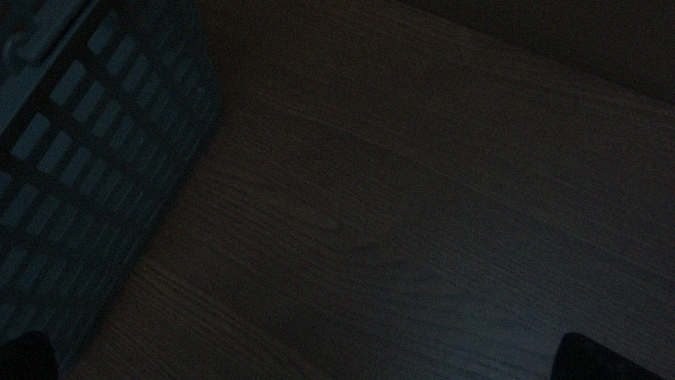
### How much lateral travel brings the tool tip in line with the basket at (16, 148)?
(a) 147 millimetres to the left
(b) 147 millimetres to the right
a

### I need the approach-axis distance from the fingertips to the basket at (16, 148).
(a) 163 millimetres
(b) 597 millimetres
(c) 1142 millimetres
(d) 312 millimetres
a

